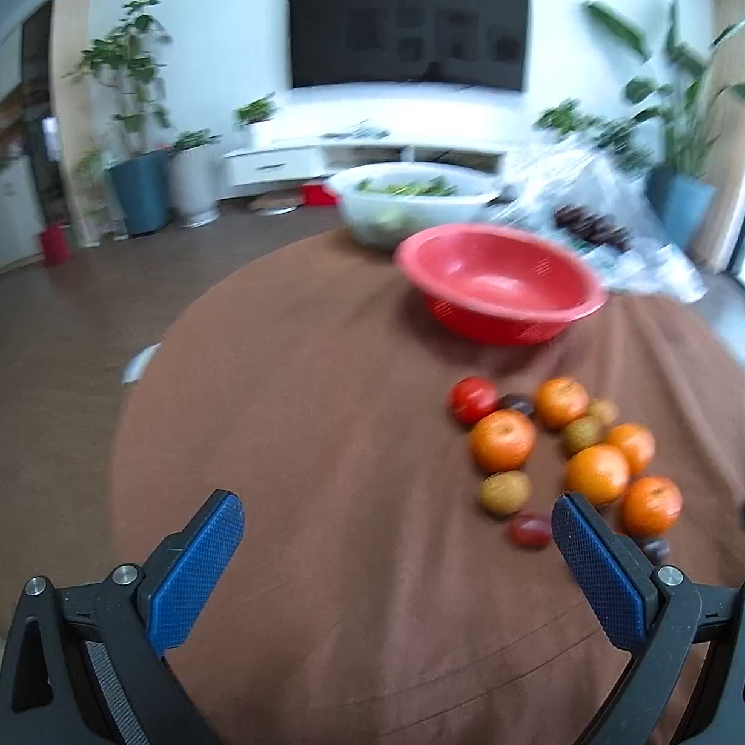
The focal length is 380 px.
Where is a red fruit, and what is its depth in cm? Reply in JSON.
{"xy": [528, 529], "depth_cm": 18.0}
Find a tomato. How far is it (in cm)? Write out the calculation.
Pixel: (474, 397)
Opposite edges: (452, 411), (494, 385)
Size in the image = √((494 - 452)² + (411 - 385)²) = 49 px
Actual size ≈ 3.2 cm
Depth = focal length × actual size / size in the image = 380 × 3.2 / 49 = 24.8 cm
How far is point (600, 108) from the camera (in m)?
1.786
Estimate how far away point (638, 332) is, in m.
0.341
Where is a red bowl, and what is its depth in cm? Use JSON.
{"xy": [498, 285], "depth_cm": 37.6}
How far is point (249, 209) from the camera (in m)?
2.224
